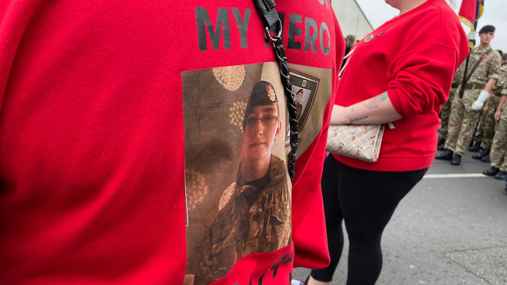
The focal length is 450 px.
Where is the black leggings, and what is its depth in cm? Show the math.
Pixel: (360, 215)
Edge pixels: (347, 284), (370, 171)
Apparent span = sqrt((370 - 347)^2 + (284 - 171)^2) = 115 px
Physical span: about 53.9 cm
Distance from the camera = focal length * physical span / apparent span = 450 * 53.9 / 115 = 210.9 cm
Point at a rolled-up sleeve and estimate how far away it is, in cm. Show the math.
Pixel: (422, 79)
Edge pixels: (396, 110), (450, 47)
Apparent span = sqrt((450 - 396)^2 + (110 - 47)^2) = 83 px
Physical span: about 33.0 cm
Distance from the camera = focal length * physical span / apparent span = 450 * 33.0 / 83 = 178.9 cm
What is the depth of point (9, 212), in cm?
91.8
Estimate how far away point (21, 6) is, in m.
0.82
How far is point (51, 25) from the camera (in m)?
0.85
